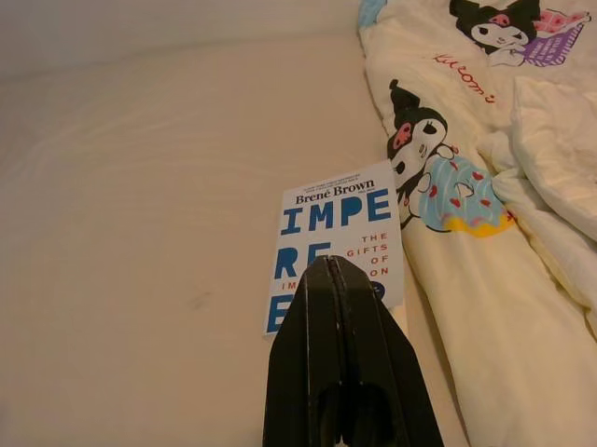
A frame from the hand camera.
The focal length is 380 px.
Camera distance of the point at (575, 245)? Answer in cm. Reply in plain English.

Measured from the camera, the point at (575, 245) is 36.0 cm away.

What's the camera depth reading for the book at (341, 238)? Answer in cm. Reply in plain English.

In this image, the depth of the book at (341, 238) is roughly 41.1 cm.

Is it the point at (317, 270) or the point at (354, 136) that's closer to the camera? Reply in plain English.

Looking at the point at (317, 270) and the point at (354, 136), what sits nearer the lens is the point at (317, 270).

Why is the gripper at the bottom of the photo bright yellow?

The gripper isn't yellow; it's black.

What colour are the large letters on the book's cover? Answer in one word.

Blue

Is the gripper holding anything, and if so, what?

Nothing, its jaws look closed and empty.

